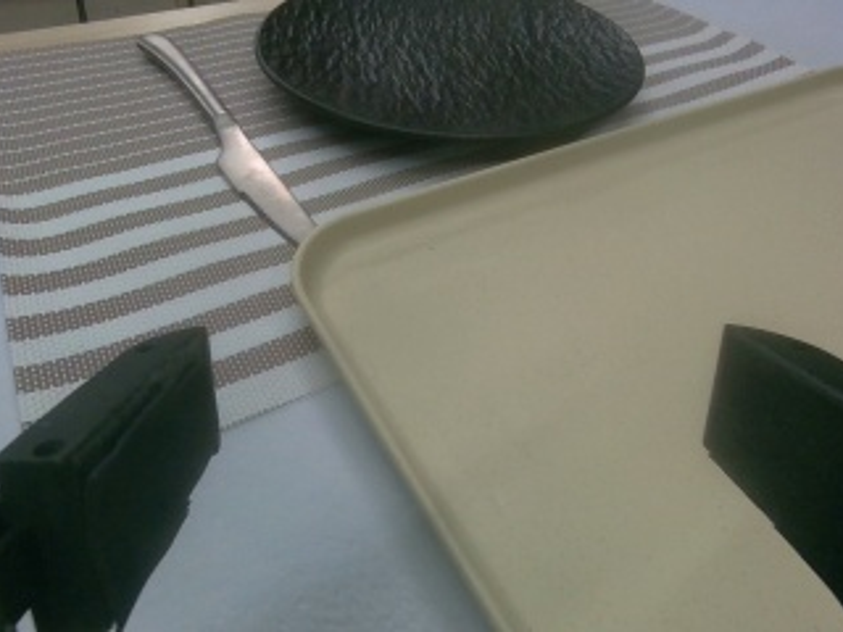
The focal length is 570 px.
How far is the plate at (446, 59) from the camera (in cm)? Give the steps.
Real size: about 19.7 cm
Opposite edges: (264, 69), (644, 69)
Size in pixels = 644 - 264 = 380 px
Depth = focal length * real size / size in pixels = 570 * 19.7 / 380 = 29.6 cm
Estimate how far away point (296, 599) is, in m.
0.143
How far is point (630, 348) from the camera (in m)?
0.197
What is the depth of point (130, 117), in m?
0.285
